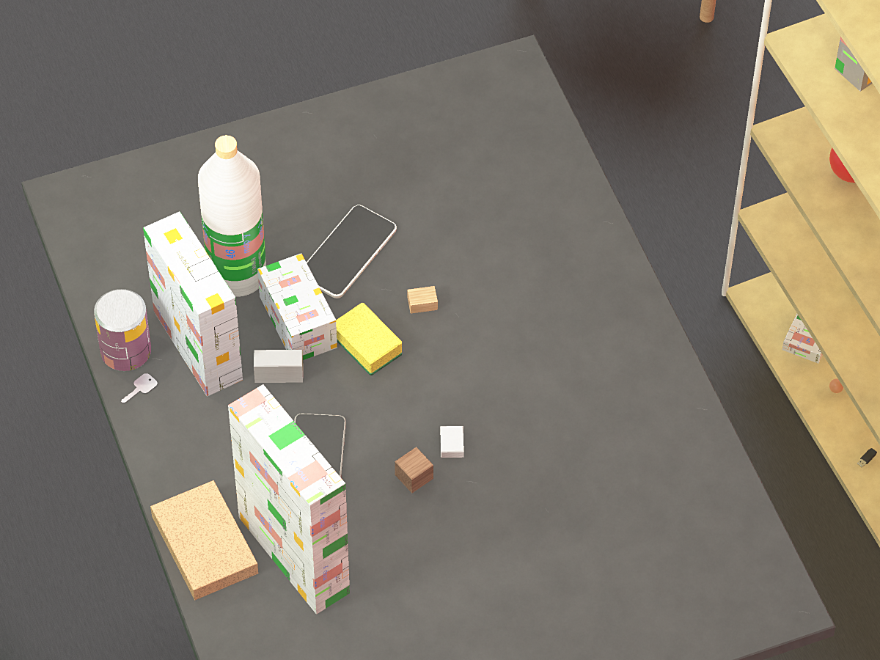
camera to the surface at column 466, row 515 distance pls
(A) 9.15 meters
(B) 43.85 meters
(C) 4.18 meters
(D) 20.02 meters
C

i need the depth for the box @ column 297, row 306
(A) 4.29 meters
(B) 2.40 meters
A

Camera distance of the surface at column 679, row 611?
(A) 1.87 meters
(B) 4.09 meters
B

